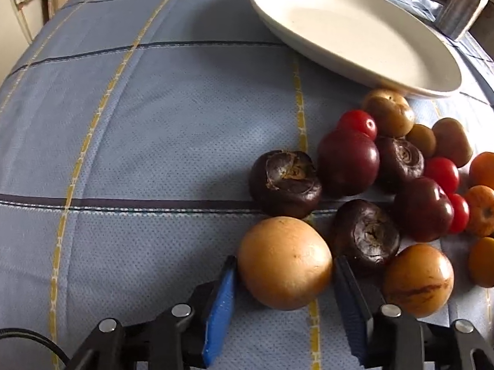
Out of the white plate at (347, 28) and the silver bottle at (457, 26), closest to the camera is the white plate.
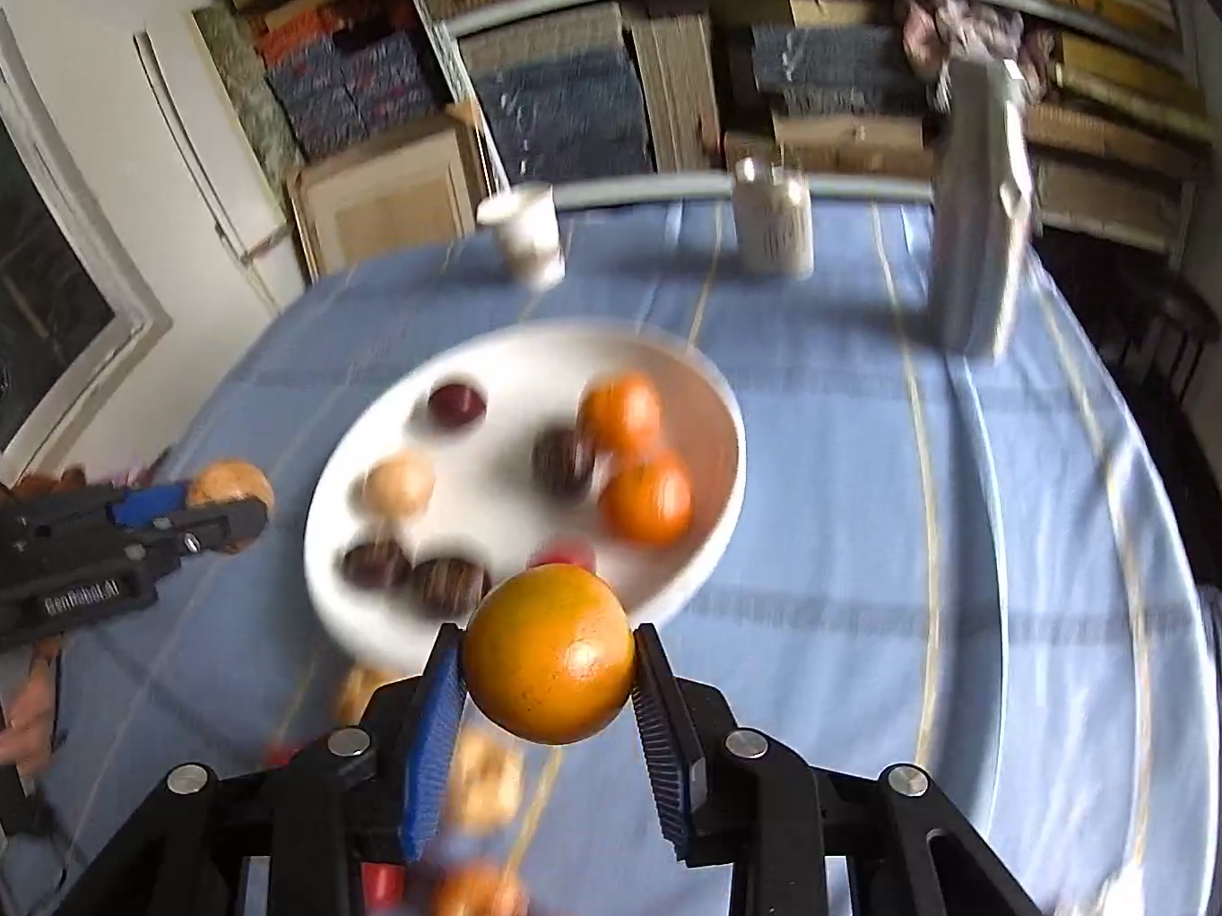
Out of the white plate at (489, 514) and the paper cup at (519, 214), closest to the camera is the white plate.
